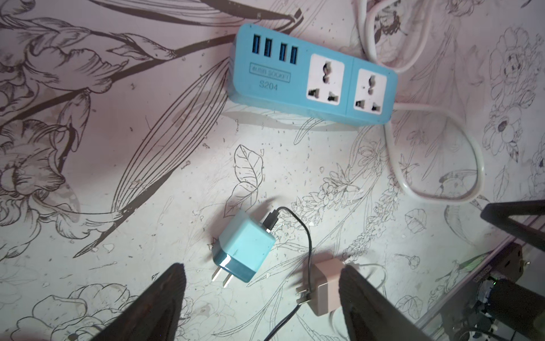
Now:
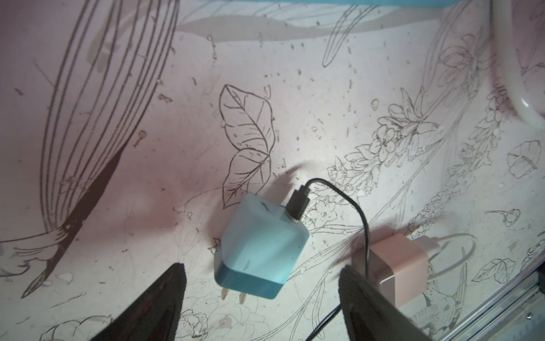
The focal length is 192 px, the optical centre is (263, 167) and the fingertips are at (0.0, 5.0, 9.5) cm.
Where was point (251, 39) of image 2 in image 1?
[257, 124]
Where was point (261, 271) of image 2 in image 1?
[243, 259]
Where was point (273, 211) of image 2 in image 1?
[255, 222]
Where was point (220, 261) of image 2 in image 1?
[218, 248]
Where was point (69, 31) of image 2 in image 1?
[167, 106]
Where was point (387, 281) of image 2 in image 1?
[322, 287]
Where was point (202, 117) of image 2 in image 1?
[223, 159]
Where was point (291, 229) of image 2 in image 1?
[266, 234]
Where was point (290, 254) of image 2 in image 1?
[263, 251]
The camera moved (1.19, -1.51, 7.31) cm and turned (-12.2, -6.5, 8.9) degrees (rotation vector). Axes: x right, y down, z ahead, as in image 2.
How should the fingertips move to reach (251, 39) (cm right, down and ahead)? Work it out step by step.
Same point in image 1: (257, 124)
Lens distortion: small
With the camera's turn undone = (257, 124) rotated by (12.2, 6.5, -8.9) degrees = (269, 78)
Disparity in y = 78 - 39 = 39 px
Pixels from centre = 78 - 167 = -89 px
Depth = (focal length * move down - pixels from centre * move ahead) / disparity = (192 * (-1.51) - (-89) * 7.31) / 39 = (-289.92 - (-650.59)) / 39 = 360.67 / 39 = 9.2 cm
Right of the camera ≈ -0.6 cm
Down from the camera ≈ -5.8 cm
Offset = (right, down, depth) - fingertips = (-0.6, -5.8, 9.2) - (0.0, 5.0, 9.5) = (-0.6, -10.8, -0.3) cm
Between the fingers? no
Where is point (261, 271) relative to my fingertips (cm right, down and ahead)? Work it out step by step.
Same point in image 1: (243, 259)
Lens distortion: small
With the camera's turn undone = (243, 259) rotated by (12.2, 6.5, -8.9) degrees = (276, 213)
Disparity in y = 213 - 271 = -58 px
Pixels from centre = 213 - 167 = 46 px
Depth = (focal length * move down - pixels from centre * move ahead) / disparity = (192 * (-1.51) - 46 * 7.31) / (-58) = (-289.92 - 336.26) / (-58) = -626.18 / (-58) = 10.8 cm
Right of the camera ≈ -0.1 cm
Down from the camera ≈ 5.5 cm
Offset = (right, down, depth) - fingertips = (-0.1, 5.5, 10.8) - (0.0, 5.0, 9.5) = (-0.1, 0.5, 1.3) cm
Between the fingers? maybe
